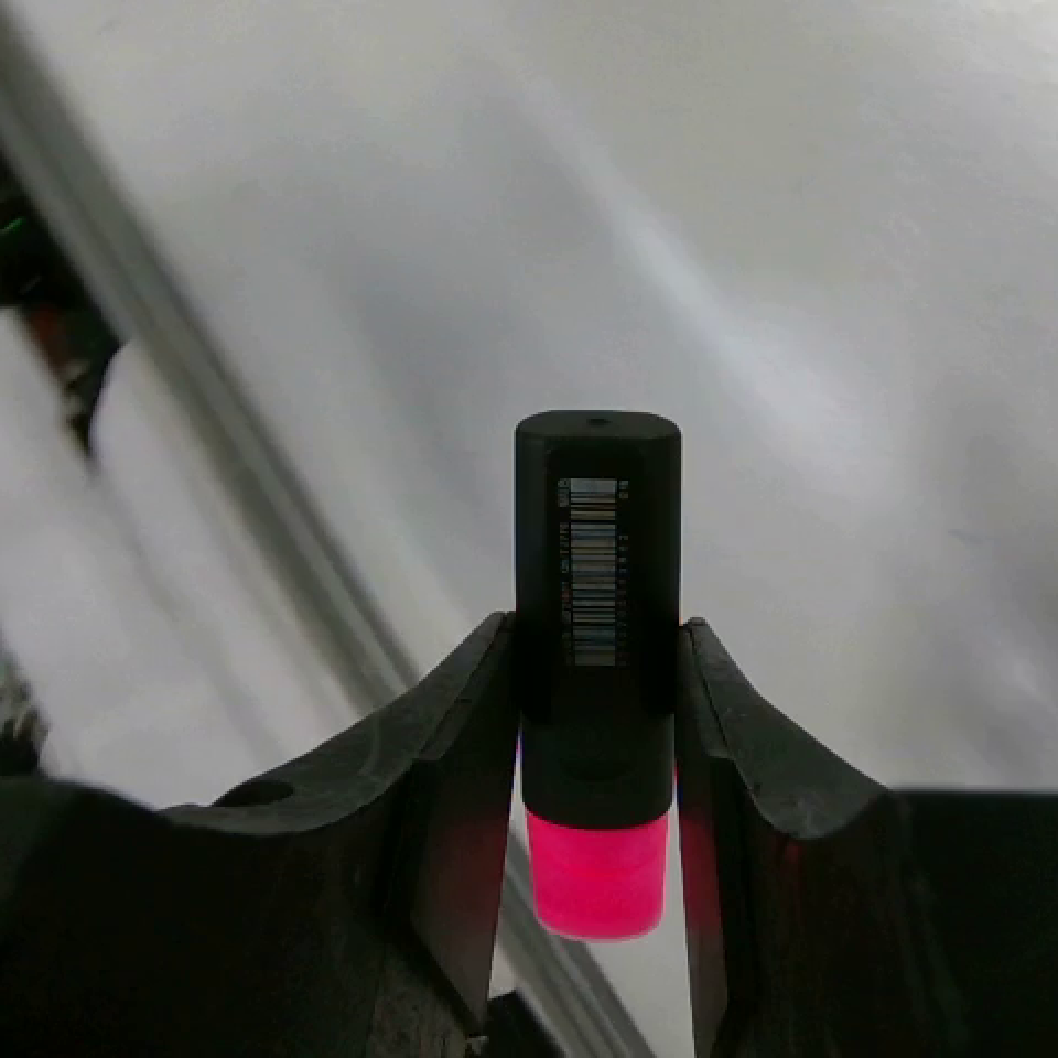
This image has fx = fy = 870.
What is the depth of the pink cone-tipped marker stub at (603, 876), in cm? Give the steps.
True span ≈ 2.4 cm
Edges: (533, 875), (663, 877)
Span in pixels = √((663 - 533)² + (877 - 875)²) = 130 px
Distance = focal length × true span / span in pixels = 870 × 2.4 / 130 = 16.1 cm
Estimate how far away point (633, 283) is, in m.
0.274
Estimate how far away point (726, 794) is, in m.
0.076
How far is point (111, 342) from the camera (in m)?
0.501
